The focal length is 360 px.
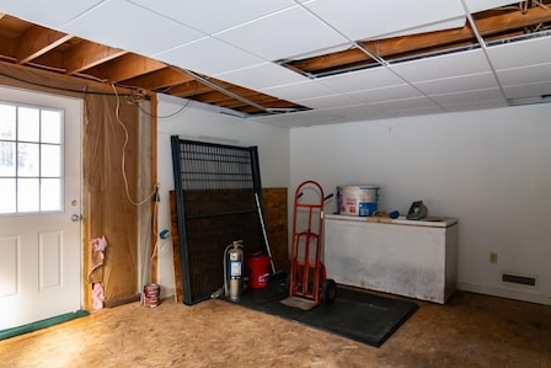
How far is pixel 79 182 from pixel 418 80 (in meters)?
3.38

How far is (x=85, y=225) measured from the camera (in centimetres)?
352

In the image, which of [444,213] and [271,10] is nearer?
[271,10]

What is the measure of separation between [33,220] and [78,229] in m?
0.42

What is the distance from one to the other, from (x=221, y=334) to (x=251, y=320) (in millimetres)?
427

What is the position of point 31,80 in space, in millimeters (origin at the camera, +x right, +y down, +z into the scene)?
(-2235, -945, 3105)

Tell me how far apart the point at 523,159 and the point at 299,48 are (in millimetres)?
3339

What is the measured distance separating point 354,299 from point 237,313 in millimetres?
1408

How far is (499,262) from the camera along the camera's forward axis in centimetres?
460

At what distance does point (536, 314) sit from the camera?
4.04 meters

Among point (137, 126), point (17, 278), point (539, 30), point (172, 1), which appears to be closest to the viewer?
point (172, 1)

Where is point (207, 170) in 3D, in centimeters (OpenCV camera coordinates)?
(-89, -17, 456)

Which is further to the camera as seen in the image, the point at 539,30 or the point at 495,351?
the point at 495,351

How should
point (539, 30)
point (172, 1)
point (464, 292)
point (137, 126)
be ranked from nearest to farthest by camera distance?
point (172, 1) → point (539, 30) → point (137, 126) → point (464, 292)

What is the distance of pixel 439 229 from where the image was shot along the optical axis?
4284 mm

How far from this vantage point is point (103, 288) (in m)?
3.66

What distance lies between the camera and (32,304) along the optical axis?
10.3ft

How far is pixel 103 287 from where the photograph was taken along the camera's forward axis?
366 centimetres

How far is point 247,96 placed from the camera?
13.9 ft

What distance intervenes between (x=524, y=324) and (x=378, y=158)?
8.31 ft

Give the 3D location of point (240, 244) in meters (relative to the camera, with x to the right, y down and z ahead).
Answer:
(-0.44, 0.73, 4.38)

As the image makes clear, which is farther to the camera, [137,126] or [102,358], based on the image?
[137,126]

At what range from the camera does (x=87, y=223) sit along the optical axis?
3.53m
